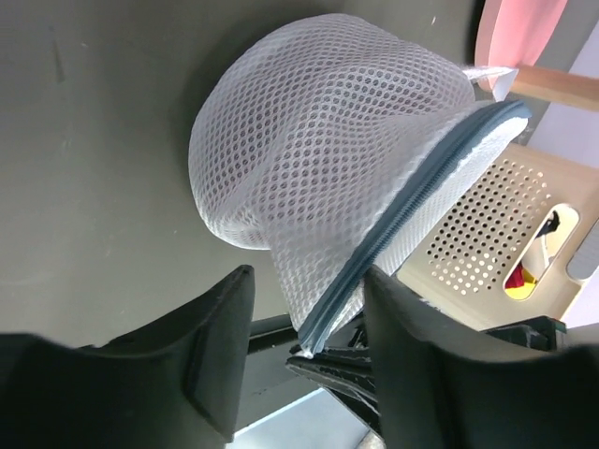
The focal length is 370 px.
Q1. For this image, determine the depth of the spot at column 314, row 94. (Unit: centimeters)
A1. 15.6 centimeters

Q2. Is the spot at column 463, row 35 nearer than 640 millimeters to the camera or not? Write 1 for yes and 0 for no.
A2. 1

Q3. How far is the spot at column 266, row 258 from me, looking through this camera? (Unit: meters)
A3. 0.303 meters

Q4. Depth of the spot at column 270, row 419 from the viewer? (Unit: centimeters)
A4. 46.5 centimeters

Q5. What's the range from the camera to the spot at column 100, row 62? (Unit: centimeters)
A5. 15.5 centimeters

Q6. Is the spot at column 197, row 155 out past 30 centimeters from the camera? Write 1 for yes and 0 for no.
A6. 0

